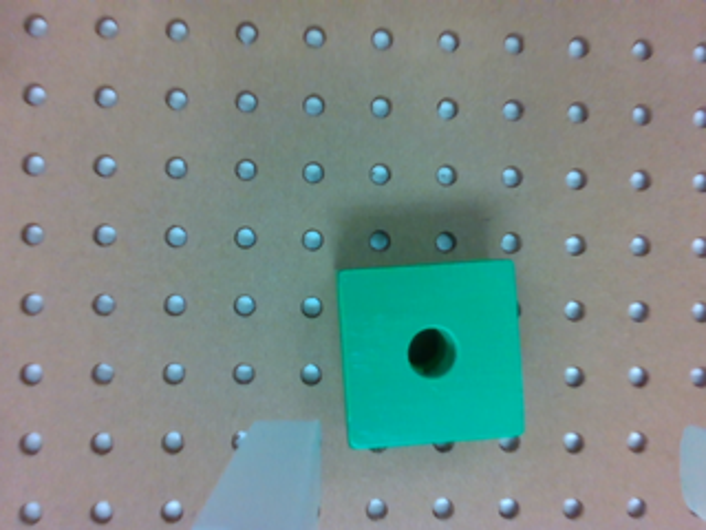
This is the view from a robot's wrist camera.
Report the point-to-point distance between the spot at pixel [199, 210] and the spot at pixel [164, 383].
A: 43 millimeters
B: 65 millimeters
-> B: 65 millimeters
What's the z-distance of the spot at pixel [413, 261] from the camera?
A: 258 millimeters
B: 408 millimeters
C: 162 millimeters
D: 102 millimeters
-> A: 258 millimeters
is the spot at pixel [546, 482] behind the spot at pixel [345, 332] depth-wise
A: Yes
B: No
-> A: Yes
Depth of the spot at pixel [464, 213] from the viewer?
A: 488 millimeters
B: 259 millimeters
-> B: 259 millimeters
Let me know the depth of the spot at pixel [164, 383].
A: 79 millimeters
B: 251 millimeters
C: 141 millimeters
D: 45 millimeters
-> B: 251 millimeters
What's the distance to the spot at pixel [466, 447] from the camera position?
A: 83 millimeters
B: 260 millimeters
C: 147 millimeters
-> B: 260 millimeters
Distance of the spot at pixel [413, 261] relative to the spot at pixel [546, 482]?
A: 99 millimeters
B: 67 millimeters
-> A: 99 millimeters
